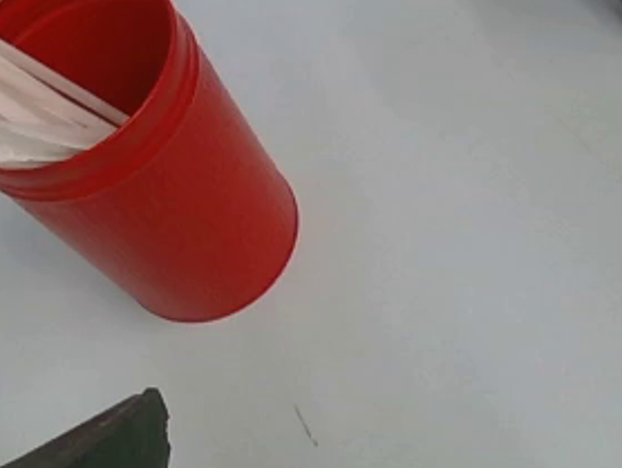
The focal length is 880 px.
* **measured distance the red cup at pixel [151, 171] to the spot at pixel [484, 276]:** 176 mm.
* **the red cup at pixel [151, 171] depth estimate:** 369 mm.
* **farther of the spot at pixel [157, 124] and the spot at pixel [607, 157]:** The spot at pixel [607, 157].
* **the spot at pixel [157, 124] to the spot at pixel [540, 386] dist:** 210 mm.
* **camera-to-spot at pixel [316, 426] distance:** 434 mm.
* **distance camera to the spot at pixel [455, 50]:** 515 mm.
